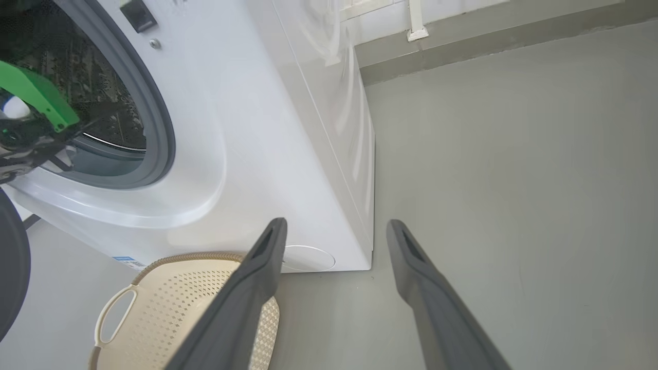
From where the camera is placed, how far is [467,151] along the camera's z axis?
583mm

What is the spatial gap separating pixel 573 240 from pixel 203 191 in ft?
1.859

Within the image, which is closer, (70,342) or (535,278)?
(535,278)

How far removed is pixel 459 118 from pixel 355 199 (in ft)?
1.541

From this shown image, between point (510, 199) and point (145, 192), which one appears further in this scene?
point (510, 199)

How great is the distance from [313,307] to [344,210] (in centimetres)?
23.2

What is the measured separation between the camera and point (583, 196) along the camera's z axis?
0.421 metres

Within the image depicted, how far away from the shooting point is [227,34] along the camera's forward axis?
0.178 m

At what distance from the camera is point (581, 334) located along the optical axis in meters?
0.303

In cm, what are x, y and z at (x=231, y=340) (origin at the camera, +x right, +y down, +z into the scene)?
(-2.2, 3.5, 5.6)

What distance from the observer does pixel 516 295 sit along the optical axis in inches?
14.15

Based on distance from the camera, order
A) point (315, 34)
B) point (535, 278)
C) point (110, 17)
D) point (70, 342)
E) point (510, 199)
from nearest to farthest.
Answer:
point (110, 17) < point (315, 34) < point (535, 278) < point (510, 199) < point (70, 342)

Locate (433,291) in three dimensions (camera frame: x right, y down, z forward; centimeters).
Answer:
(2.8, 2.8, 6.5)

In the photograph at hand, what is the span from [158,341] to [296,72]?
1.840ft

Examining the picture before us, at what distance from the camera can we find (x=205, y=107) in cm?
24.3

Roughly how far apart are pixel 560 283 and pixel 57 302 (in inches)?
48.46

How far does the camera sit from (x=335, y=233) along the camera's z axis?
0.362m

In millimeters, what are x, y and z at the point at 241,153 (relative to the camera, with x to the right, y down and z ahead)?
(-91, -33, 264)

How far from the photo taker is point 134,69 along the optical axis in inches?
8.66

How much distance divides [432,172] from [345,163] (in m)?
0.303

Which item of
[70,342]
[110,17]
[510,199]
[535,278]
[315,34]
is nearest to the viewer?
[110,17]

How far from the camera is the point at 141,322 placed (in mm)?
457

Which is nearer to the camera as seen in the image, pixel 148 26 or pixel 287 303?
pixel 148 26
